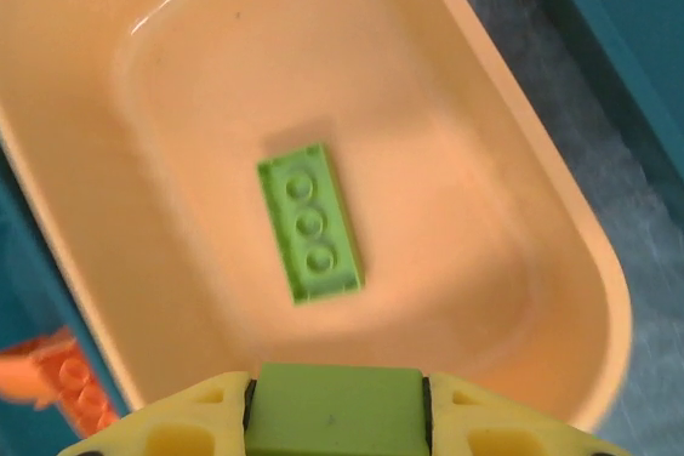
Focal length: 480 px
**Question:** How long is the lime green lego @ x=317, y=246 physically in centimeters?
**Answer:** 6.3 cm

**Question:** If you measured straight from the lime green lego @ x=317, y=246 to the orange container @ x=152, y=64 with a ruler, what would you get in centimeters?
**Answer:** 12.2 cm

